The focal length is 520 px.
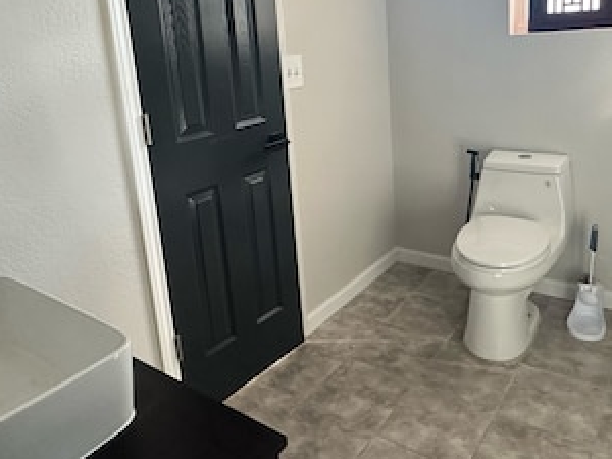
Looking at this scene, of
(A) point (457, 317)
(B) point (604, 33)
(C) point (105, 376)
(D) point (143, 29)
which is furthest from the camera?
(A) point (457, 317)

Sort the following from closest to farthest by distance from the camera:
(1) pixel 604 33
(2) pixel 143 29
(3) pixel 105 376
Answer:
(3) pixel 105 376, (2) pixel 143 29, (1) pixel 604 33

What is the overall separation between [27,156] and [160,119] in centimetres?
40

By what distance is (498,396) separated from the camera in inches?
76.3

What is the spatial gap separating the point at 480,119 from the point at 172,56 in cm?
148

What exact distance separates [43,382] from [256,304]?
3.69 feet

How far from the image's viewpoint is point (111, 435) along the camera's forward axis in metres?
0.85

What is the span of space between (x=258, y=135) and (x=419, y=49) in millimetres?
1045

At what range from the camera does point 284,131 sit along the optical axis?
6.66ft

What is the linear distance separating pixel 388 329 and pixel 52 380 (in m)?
1.62

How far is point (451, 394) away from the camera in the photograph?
6.46 feet

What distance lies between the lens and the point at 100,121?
4.83ft

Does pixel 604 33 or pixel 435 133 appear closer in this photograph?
pixel 604 33

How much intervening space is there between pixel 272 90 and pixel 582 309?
155 cm

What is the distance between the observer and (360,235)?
8.61ft

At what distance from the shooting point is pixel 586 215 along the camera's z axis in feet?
7.49

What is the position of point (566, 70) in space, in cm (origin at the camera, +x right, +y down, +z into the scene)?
(111, -68, 210)

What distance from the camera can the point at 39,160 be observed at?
1.36 metres

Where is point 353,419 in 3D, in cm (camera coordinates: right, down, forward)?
(17, 62, 191)

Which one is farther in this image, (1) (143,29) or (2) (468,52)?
(2) (468,52)

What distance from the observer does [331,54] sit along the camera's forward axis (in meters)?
2.19

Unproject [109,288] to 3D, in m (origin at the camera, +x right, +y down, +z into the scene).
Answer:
(-0.58, 0.16, 1.61)
